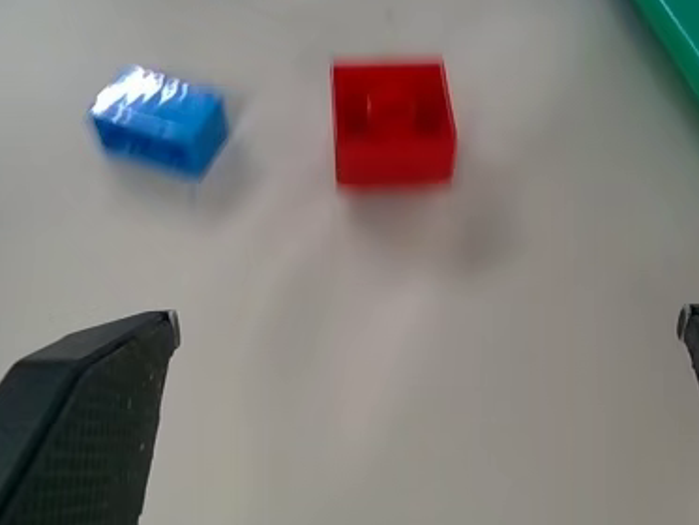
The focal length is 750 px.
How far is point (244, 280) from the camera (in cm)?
19.2
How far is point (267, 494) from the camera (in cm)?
16.0
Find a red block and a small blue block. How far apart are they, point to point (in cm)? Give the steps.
Red block: pixel (394, 119), depth ≈ 19.7 cm
Small blue block: pixel (156, 119), depth ≈ 19.8 cm
Offset in the image plane ≈ 6.4 cm
Depth offset = 19.8 - 19.7 = 0.1 cm
Total distance = √(offset in the image plane² + depth offset²) = √(6.4² + 0.1²) = 6.4 cm
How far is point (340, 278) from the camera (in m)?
0.192
